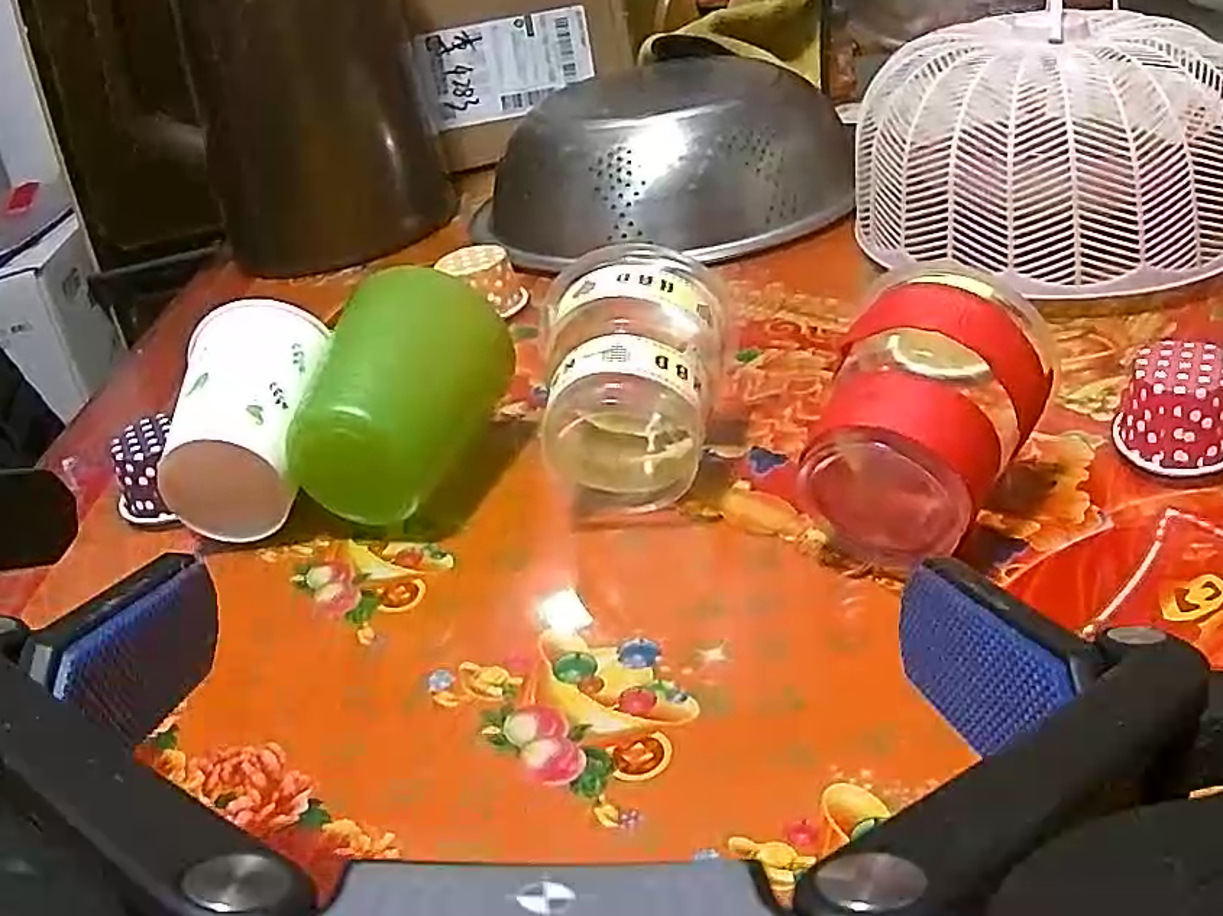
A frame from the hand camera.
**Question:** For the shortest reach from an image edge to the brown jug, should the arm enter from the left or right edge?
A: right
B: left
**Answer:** B

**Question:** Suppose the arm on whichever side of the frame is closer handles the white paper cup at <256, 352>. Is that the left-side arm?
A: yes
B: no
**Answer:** A

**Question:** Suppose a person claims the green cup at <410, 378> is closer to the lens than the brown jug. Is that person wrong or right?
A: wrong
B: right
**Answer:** B

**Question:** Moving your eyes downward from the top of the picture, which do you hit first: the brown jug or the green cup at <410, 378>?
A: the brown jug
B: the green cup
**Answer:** A

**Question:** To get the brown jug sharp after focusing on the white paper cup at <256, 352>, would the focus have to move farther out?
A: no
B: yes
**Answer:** B

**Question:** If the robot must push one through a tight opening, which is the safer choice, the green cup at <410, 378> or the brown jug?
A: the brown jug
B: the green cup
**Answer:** B

